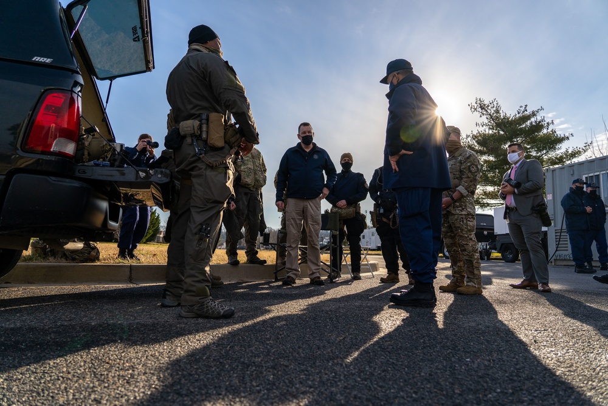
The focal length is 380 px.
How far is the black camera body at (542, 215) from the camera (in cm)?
471.1
